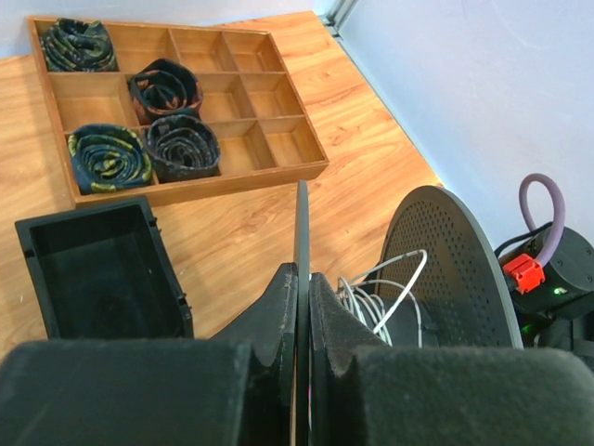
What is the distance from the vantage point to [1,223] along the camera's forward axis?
43.4 cm

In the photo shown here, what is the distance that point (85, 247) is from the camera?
0.457 meters

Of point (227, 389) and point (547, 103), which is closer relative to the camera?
point (227, 389)

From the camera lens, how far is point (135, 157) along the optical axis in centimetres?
48.2

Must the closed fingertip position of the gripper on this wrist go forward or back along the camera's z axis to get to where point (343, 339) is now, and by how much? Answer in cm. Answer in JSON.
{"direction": "back", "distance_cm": 6.6}

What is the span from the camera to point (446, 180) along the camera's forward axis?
85.9 centimetres

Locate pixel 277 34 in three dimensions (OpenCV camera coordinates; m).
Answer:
(-0.036, -0.354, 0.757)

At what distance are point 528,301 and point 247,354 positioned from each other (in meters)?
0.342

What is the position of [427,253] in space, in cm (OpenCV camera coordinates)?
(6.4, 1.5, 19.5)

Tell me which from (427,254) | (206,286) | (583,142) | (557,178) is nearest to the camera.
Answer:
(427,254)

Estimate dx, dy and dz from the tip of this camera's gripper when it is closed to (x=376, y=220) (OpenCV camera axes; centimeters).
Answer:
(13.0, -2.4, 51.8)

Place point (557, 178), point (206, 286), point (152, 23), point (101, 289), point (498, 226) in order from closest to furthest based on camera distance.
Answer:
point (101, 289) < point (206, 286) < point (152, 23) < point (557, 178) < point (498, 226)

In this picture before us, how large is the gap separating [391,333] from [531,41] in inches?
25.64

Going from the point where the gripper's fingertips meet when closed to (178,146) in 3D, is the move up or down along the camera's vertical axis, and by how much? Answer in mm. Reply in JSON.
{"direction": "up", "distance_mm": 119}

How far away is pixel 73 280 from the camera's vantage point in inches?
17.27

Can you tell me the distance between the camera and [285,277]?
0.131 m

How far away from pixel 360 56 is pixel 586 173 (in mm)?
509

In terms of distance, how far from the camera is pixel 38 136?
0.489 metres

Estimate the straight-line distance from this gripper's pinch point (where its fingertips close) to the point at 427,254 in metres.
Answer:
0.077

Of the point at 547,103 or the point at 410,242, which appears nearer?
the point at 410,242

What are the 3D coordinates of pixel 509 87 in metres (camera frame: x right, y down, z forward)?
(0.373, -0.237, 0.693)

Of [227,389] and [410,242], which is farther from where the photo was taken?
[410,242]

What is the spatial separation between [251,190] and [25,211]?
0.275 m

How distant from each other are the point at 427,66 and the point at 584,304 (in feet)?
2.002

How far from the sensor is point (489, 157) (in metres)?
0.769

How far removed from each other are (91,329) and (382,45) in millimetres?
756

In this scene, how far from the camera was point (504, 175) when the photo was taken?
76.1 cm
